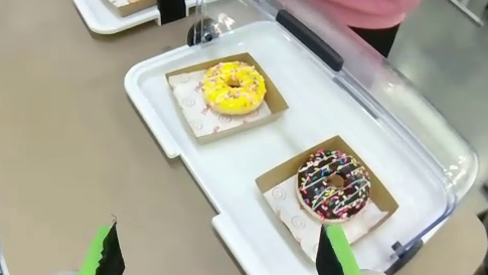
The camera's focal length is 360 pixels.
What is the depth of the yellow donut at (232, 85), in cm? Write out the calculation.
Real size ≈ 9.1 cm
Opposite edges: (202, 88), (265, 88)
Size in the image = 265 − 202 = 63 px
Distance from the camera = focal length × real size / size in the image = 360 × 9.1 / 63 = 52.0 cm
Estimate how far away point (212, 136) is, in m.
0.495
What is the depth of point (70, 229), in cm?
42.3
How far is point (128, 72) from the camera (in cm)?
58.7
